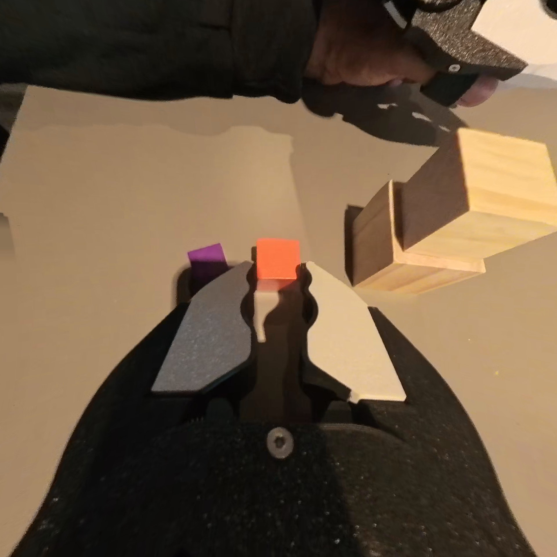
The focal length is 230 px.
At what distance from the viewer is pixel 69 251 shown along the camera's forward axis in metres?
0.150

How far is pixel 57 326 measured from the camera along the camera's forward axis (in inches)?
5.38

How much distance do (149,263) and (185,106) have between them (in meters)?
0.138

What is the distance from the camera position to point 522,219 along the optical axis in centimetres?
8.4

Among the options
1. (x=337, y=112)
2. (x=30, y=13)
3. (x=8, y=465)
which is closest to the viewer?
(x=8, y=465)

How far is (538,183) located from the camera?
8.9cm

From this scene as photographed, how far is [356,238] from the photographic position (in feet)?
0.539

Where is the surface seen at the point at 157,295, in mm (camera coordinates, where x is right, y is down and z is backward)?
(-76, 11, -148)

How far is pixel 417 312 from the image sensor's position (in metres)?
0.165

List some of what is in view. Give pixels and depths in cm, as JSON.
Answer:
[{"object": "small purple cube", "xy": [206, 259], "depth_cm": 15.9}, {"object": "small orange cube", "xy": [276, 259], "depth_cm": 13.1}, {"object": "beige table", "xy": [120, 195], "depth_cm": 16.4}]

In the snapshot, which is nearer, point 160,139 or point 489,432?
point 489,432

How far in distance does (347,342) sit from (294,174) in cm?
15.2

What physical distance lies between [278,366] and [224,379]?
0.084 m

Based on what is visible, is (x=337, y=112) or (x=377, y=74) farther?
(x=337, y=112)

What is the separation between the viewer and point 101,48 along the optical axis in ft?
0.519

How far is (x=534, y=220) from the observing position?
8.4 cm

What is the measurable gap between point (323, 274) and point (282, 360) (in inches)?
2.67

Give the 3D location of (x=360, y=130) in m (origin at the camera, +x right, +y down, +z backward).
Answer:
(0.073, -0.131, -0.207)
